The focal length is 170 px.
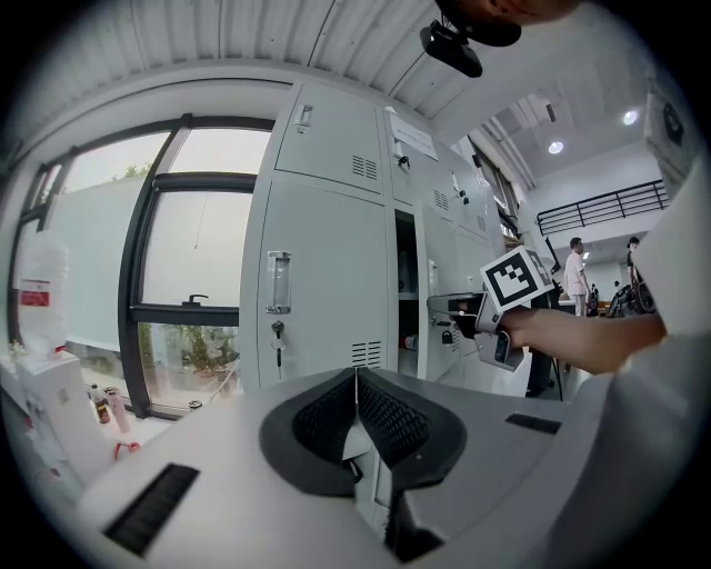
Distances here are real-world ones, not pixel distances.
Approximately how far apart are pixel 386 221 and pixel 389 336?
0.879 ft

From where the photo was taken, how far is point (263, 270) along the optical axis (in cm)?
26.7

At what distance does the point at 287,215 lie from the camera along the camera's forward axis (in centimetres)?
29.0

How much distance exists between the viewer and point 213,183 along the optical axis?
77.0 cm

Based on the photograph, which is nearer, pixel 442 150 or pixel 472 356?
pixel 472 356

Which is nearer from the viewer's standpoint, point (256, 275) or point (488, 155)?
point (256, 275)

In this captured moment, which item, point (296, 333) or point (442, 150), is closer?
point (296, 333)

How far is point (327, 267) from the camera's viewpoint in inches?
12.40

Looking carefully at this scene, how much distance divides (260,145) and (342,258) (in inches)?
54.72

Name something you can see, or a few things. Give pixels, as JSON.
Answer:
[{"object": "person", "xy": [578, 266]}, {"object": "window", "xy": [167, 289]}]

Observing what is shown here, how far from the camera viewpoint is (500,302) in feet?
0.568

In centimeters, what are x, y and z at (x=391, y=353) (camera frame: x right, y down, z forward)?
(8.3, 15.3, 35.9)

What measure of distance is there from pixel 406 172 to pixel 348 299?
421 mm

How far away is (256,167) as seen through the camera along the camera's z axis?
926 millimetres

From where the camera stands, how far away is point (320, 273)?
12.16 inches

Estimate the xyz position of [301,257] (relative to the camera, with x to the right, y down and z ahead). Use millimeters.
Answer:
(-97, -53, 296)

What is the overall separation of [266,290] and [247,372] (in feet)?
0.479

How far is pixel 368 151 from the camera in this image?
0.389 metres
